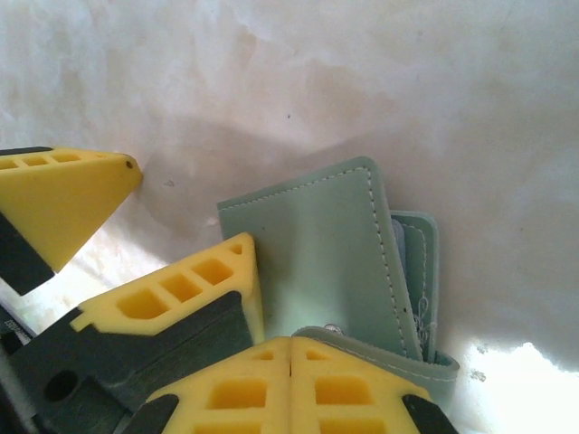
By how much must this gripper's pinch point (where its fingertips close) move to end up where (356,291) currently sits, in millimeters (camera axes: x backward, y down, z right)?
(-16, -14, 20)

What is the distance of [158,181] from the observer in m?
0.172

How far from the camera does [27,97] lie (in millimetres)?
230

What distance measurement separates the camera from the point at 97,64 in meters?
0.182

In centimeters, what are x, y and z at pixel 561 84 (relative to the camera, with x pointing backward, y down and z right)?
(-8.3, -3.2, 6.4)

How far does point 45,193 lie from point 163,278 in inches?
3.38

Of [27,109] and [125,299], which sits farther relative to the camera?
[27,109]

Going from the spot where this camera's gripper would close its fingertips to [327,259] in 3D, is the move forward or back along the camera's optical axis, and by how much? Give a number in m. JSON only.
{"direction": "forward", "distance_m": 0.021}

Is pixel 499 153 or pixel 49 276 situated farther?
pixel 49 276

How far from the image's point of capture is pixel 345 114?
11.4 cm

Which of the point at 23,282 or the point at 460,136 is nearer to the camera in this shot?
the point at 460,136

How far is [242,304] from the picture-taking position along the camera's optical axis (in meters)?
0.096

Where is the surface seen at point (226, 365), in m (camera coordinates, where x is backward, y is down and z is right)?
(-0.074, 0.030, -0.013)

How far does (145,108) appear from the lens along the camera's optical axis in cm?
16.7

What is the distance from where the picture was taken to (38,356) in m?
0.076

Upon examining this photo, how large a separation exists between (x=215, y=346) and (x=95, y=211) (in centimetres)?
11.1

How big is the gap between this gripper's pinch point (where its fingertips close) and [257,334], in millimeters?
19

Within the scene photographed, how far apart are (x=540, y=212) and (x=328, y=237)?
0.187ft

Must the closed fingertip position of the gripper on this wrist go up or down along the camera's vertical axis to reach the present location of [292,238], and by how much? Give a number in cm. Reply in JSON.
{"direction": "up", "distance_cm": 2.9}

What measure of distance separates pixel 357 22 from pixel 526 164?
0.204 feet

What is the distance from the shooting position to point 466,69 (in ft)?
0.305

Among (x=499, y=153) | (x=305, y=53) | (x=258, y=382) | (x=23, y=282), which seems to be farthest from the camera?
(x=23, y=282)

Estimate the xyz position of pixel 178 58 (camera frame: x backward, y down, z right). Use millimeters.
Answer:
(-149, -69, -47)

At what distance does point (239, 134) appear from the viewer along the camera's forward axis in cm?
13.9

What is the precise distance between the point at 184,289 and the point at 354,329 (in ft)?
0.176

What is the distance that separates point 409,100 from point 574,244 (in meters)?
0.056

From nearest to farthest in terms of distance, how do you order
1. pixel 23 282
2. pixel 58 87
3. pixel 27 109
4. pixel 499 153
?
pixel 499 153 → pixel 23 282 → pixel 58 87 → pixel 27 109
